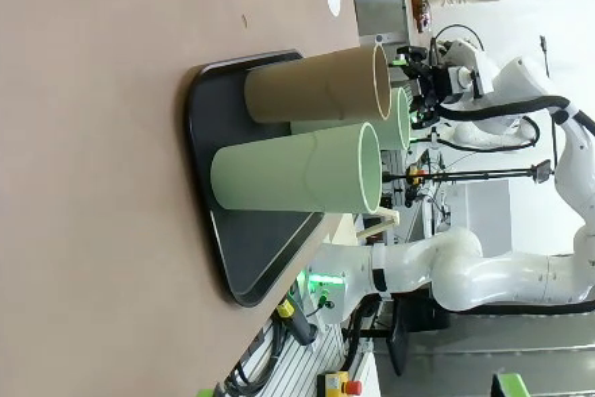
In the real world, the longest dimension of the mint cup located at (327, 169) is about 16.7 centimetres.
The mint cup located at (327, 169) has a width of 6.9 centimetres.
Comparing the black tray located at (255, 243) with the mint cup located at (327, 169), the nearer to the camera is the mint cup.
